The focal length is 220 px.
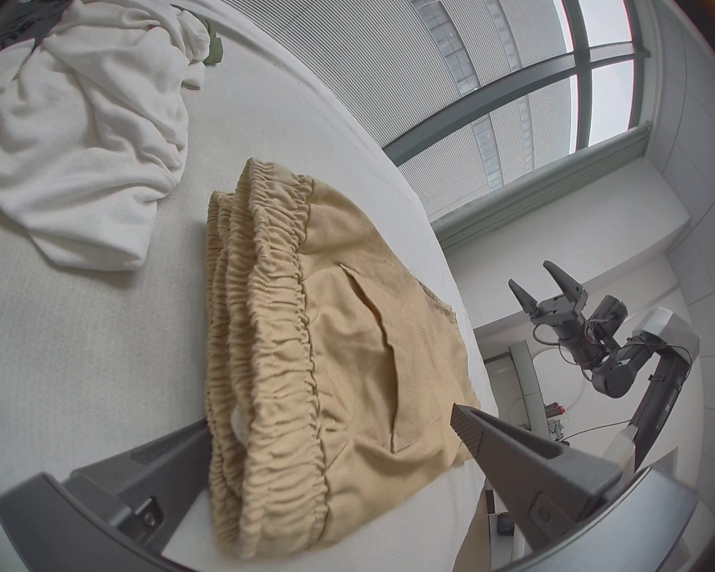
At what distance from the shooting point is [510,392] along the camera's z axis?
6.266ft

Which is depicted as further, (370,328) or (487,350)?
(487,350)

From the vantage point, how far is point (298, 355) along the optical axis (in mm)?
69

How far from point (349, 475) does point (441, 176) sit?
170.4cm

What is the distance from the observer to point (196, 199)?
0.100 m

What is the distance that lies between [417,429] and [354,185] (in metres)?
0.323

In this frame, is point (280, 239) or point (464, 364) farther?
point (464, 364)

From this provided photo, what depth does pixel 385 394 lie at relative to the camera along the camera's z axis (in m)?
0.104

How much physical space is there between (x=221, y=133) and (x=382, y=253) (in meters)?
0.176

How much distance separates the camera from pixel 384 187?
0.515 metres

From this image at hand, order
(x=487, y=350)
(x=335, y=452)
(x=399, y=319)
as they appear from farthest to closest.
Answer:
(x=487, y=350), (x=399, y=319), (x=335, y=452)

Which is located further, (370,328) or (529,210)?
(529,210)

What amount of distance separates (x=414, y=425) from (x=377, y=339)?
0.054m

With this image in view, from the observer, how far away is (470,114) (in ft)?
3.259

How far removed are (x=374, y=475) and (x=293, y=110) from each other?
1.329 feet

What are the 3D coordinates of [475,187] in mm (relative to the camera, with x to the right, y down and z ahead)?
(929, -774, 1550)

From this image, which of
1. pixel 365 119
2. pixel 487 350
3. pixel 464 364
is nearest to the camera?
pixel 464 364

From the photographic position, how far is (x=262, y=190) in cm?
8.1

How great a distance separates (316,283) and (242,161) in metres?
0.123

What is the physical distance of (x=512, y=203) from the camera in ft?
4.938

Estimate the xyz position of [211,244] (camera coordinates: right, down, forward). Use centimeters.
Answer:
(-7.1, -2.1, 9.3)

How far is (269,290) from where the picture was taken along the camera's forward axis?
6.9cm

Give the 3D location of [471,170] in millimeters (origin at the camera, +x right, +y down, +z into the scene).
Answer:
(827, -836, 1400)
